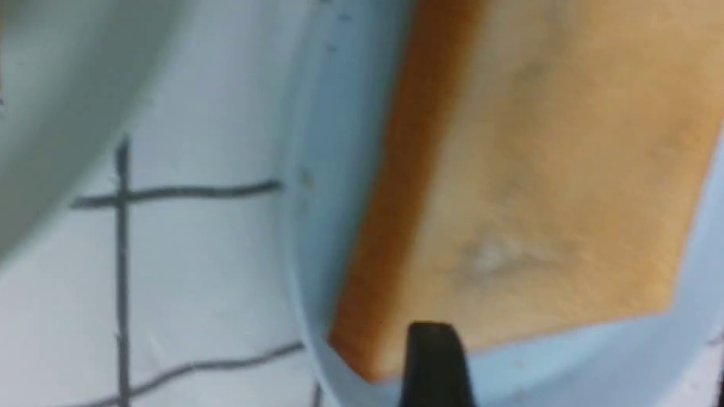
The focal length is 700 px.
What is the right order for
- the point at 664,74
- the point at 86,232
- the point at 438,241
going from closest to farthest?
the point at 86,232, the point at 438,241, the point at 664,74

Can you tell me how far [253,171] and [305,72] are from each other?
0.02 meters

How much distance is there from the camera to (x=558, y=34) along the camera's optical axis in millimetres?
147

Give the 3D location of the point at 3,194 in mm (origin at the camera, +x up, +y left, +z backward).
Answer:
(1, 56, -108)

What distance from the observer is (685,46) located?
0.584ft

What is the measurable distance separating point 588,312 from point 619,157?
0.149 ft

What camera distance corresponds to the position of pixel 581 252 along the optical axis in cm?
18.5

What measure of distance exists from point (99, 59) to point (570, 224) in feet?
0.39

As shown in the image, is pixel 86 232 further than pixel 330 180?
No

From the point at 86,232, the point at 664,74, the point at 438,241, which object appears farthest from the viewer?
the point at 664,74

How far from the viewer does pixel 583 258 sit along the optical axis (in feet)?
0.61

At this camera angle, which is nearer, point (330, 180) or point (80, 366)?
point (80, 366)

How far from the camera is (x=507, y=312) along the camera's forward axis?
0.17 m

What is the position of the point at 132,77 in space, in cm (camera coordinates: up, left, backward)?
(2.1, 3.7, -11.3)

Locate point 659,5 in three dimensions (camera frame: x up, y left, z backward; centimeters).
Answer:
(4.5, -6.7, -16.4)

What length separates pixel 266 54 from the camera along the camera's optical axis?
134mm

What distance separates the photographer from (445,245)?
0.499 feet

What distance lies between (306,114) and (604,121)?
0.07m

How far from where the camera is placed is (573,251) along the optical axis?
7.18 inches

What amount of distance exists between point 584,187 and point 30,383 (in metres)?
0.13

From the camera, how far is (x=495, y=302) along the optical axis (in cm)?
17.1
